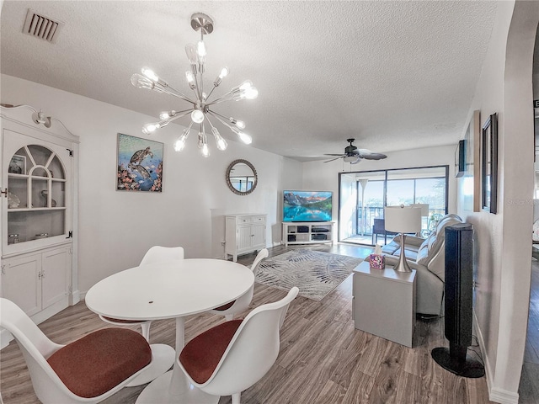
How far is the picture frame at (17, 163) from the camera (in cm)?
202.9
